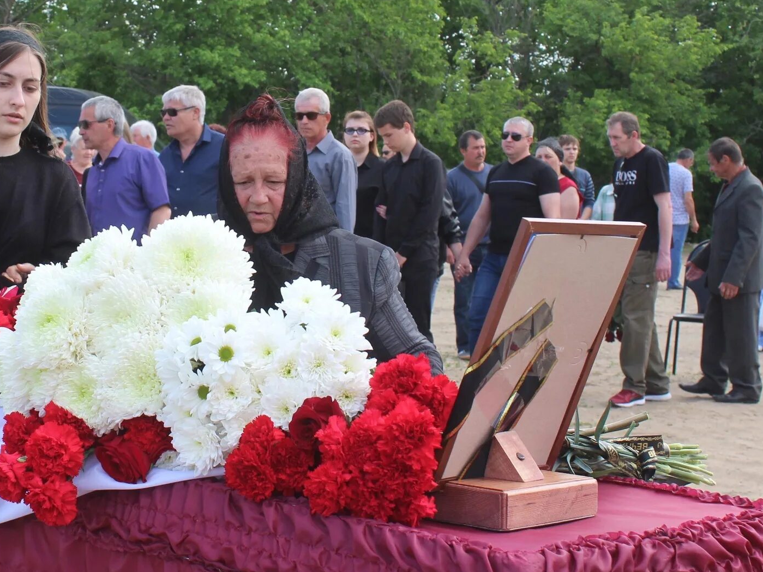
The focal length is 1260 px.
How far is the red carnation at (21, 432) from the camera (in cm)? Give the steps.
Opposite edges: (20, 412), (20, 455)
Physical size: about 8.0 cm
Size in pixels = 455 - 412 = 43 px
Depth = focal length * physical size / size in pixels = 1260 * 8.0 / 43 = 234.4 cm
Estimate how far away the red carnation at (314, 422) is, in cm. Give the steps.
Opposite edges: (333, 398), (297, 446)
Physical size: about 10.0 cm
Size in pixels = sqrt((333 - 297)^2 + (446 - 398)^2) = 60 px
Depth = focal length * physical size / size in pixels = 1260 * 10.0 / 60 = 210.0 cm
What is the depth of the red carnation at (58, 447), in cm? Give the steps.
Opposite edges: (24, 450), (85, 450)
Physical size: about 10.8 cm
Size in pixels = 85 - 24 = 61 px
Depth = focal length * physical size / size in pixels = 1260 * 10.8 / 61 = 223.1 cm
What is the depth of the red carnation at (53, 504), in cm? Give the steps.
Opposite edges: (23, 498), (76, 498)
Physical size: about 9.5 cm
Size in pixels = 76 - 23 = 53 px
Depth = focal length * physical size / size in pixels = 1260 * 9.5 / 53 = 225.8 cm
